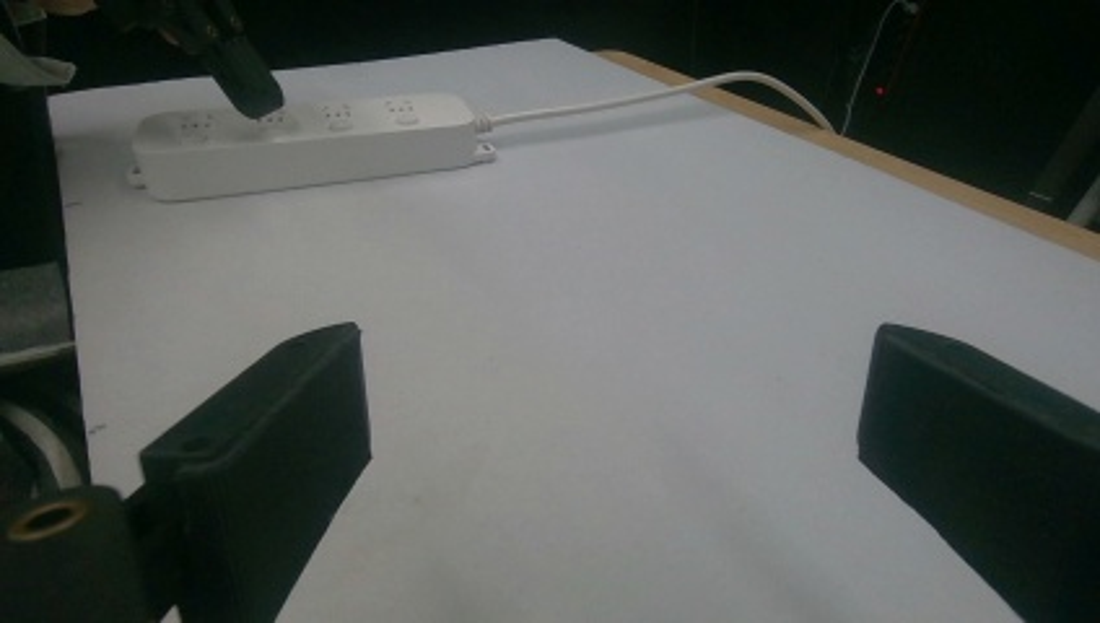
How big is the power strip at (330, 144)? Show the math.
Actual span ≈ 19.7 cm
Edges: (139, 159), (476, 133)
Span in the image = √((476 − 139)² + (159 − 133)²) = 338 px
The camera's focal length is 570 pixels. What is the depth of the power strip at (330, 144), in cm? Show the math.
Depth = focal length × actual span / span in the image = 570 × 19.7 / 338 = 33.2 cm
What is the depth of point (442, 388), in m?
0.228
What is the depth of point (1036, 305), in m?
0.299
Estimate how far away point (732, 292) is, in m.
0.293
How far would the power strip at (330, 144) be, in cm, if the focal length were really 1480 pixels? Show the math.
Depth = focal length × actual span / span in the image = 1480 × 19.7 / 338 = 86.3 cm
